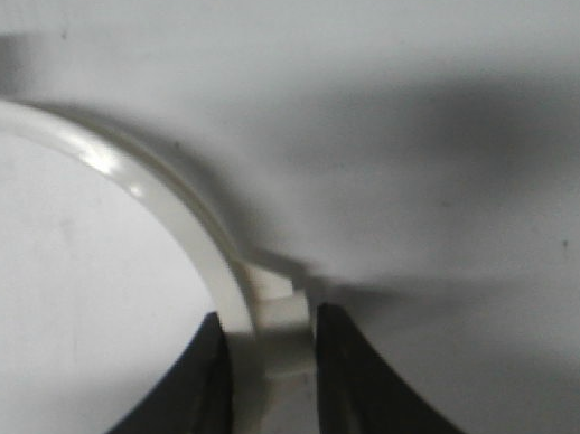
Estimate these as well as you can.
The camera's distance to the spot at pixel x=94, y=232 comes out to 13.3 centimetres.
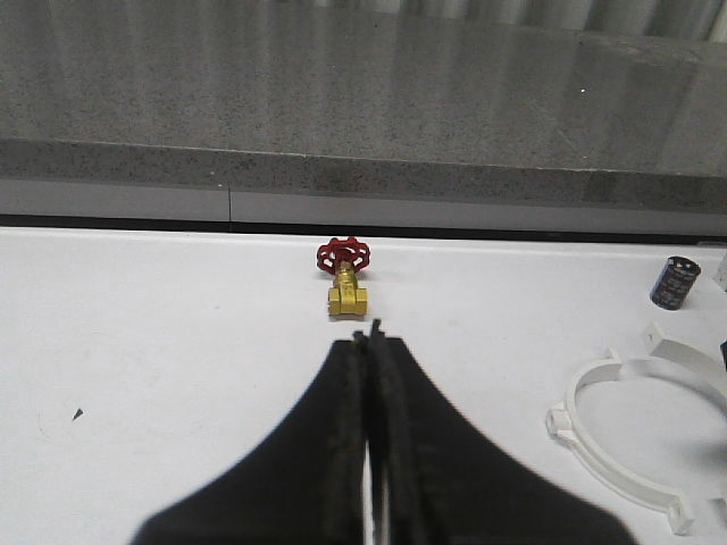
The camera's distance to the spot at pixel x=314, y=110 comes out to 63.9 centimetres.
